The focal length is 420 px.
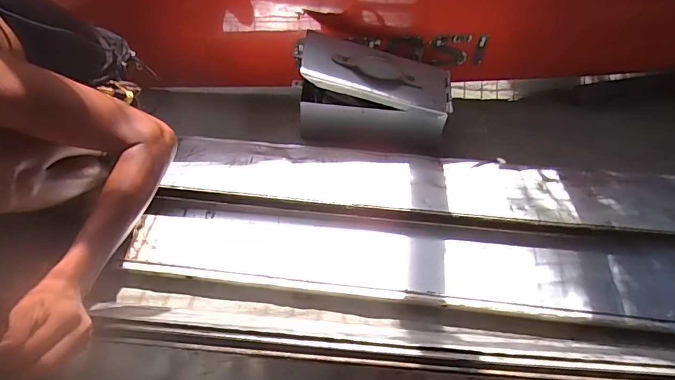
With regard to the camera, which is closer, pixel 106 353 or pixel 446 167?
pixel 106 353

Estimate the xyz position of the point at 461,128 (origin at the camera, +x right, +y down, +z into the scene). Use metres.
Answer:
(0.323, -0.160, 1.101)

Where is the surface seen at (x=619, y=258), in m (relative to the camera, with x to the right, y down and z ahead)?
(0.570, 0.139, 0.854)

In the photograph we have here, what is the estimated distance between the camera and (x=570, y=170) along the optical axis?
1035mm

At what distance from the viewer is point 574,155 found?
1091 mm

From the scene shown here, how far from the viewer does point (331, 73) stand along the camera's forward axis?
3.126ft

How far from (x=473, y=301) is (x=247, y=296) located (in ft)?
1.411

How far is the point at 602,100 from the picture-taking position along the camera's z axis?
1.231m

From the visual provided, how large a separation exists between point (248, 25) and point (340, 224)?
102.1 cm

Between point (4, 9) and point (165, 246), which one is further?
point (165, 246)

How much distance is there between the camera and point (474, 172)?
972mm

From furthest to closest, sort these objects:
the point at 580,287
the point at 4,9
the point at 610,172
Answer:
1. the point at 610,172
2. the point at 580,287
3. the point at 4,9

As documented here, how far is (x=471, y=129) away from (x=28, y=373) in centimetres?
101.4

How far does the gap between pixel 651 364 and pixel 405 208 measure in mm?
461

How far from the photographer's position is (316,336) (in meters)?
0.584

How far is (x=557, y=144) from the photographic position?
1.138m

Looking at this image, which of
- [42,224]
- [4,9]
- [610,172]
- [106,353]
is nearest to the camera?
[4,9]

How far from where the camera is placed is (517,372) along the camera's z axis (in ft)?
1.850

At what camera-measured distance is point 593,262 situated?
85.0 cm

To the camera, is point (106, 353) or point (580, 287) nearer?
point (106, 353)

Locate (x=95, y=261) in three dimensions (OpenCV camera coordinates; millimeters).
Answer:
(-310, 91, 534)

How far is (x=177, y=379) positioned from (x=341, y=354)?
31.5 centimetres

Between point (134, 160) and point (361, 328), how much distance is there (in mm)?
437
